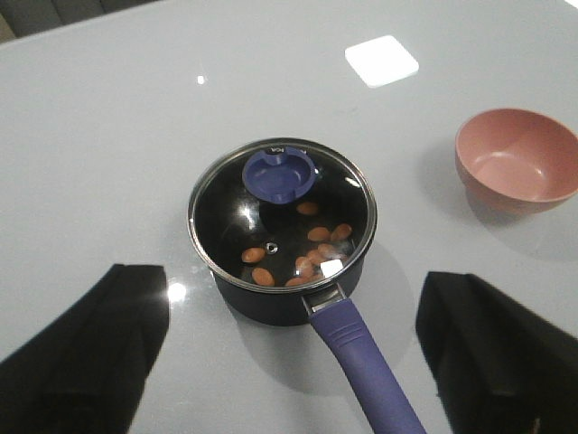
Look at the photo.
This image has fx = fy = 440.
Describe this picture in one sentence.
A black lidded pot with a purple handle, holding small orange-brown pieces, sits on a pale tabletop near a pink bowl, with dark gripper fingers at the bottom of the view.
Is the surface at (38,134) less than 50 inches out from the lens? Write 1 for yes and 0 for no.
1
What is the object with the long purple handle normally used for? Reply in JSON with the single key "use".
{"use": "cooking food"}
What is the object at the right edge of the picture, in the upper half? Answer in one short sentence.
It is a pink bowl.
